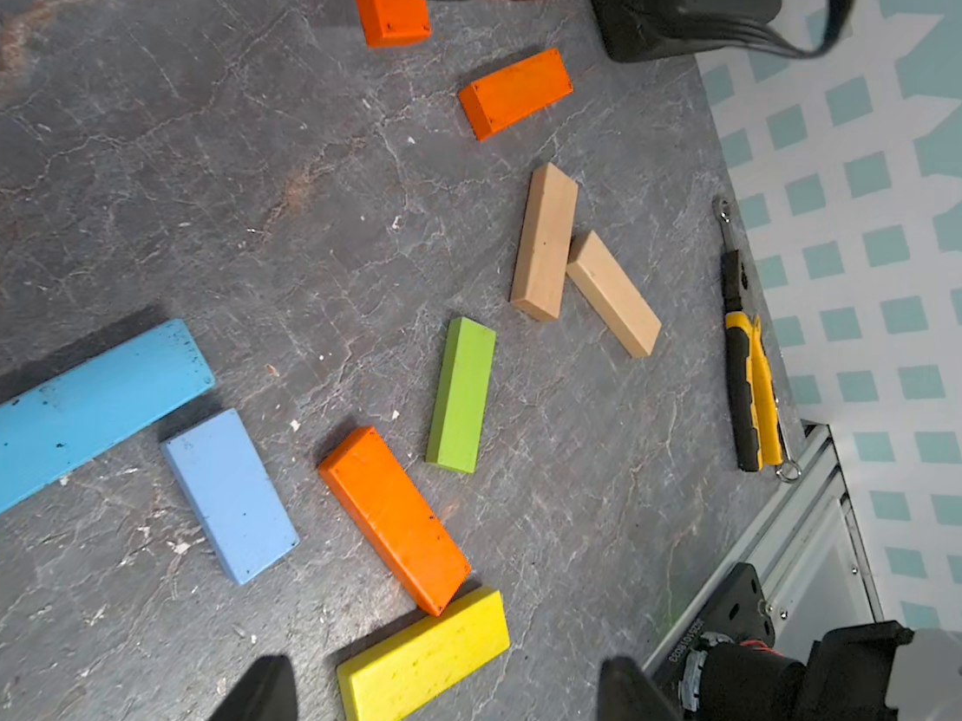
**Question:** I'm curious how wide the yellow block at column 391, row 678 is. Round it.
**Answer:** About 3 cm.

**Question:** Compare the depth of the short orange block at column 513, row 93 and the yellow block at column 391, row 678; which is closer to the camera?
**Answer:** The yellow block is the nearer one.

**Question:** Estimate the true distance between the yellow block at column 391, row 678 and the short orange block at column 513, row 93. Round it.
**Answer:** Best guess: 30 cm.

